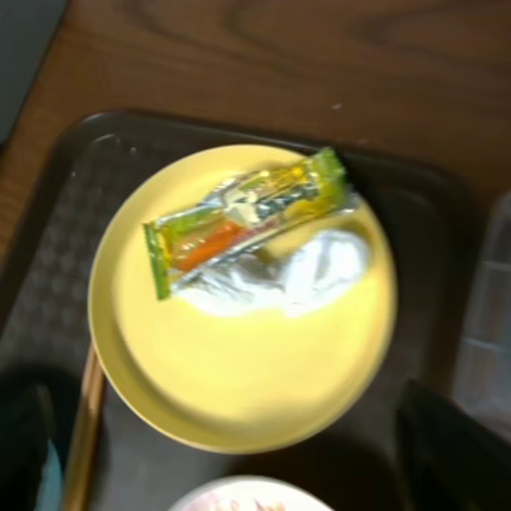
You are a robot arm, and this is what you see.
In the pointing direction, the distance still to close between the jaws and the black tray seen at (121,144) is 10.9 inches.
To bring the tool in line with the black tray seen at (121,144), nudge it left.
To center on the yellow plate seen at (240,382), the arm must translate right.
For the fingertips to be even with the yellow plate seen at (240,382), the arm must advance 5.8 inches.
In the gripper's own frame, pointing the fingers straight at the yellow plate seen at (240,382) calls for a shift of 0.6 inches right and 4.5 inches down.
